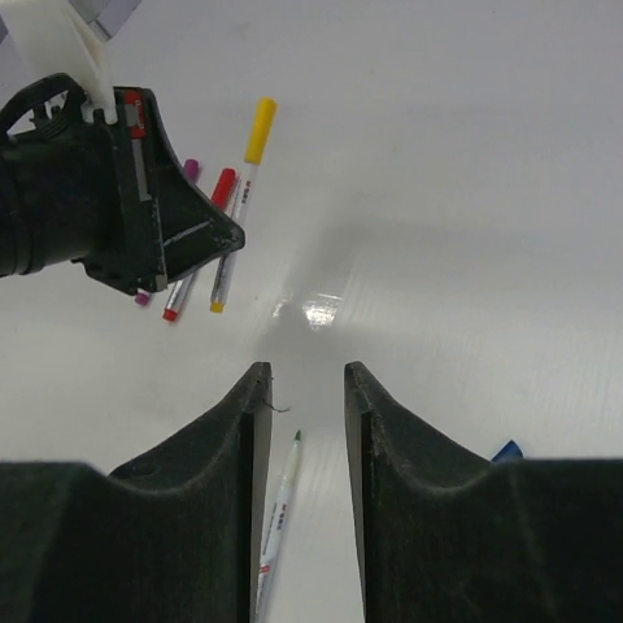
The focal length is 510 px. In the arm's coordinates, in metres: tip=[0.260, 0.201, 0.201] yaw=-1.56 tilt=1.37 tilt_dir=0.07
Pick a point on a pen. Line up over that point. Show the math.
Pen: at (292, 466)
Where the gripper would land: (405, 477)
Gap right in the image: about -0.071 m
Gap up in the image: about 0.010 m
Image right, in the arm's axes = (cos(yaw), sin(yaw)) = (cos(-1.56), sin(-1.56)) = (0.011, -1.000)
Image up, in the arm's axes = (-sin(yaw), cos(yaw)) = (1.000, 0.011)
Move = gap right * image right + gap up * image up = -0.071 * (0.011, -1.000) + 0.010 * (1.000, 0.011) = (0.009, 0.071) m
Goal = tip + move = (0.260, 0.201) + (0.009, 0.071) = (0.269, 0.272) m
Length of the move = sqrt(0.009^2 + 0.071^2) = 0.072 m
Already lined up (within 0.02 m)? 0.072 >= 0.02, so no
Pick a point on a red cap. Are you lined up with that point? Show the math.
Red cap: at (226, 182)
Where the gripper would land: (405, 477)
Gap right in the image: about -0.127 m
Gap up in the image: about 0.248 m
Image right, in the arm's axes = (cos(yaw), sin(yaw)) = (cos(-1.56), sin(-1.56)) = (0.011, -1.000)
Image up, in the arm's axes = (-sin(yaw), cos(yaw)) = (1.000, 0.011)
Move = gap right * image right + gap up * image up = -0.127 * (0.011, -1.000) + 0.248 * (1.000, 0.011) = (0.247, 0.130) m
Goal = tip + move = (0.260, 0.201) + (0.247, 0.130) = (0.507, 0.331) m
Length of the move = sqrt(0.247^2 + 0.130^2) = 0.279 m
Lined up (within 0.02 m)? 0.279 >= 0.02, so no
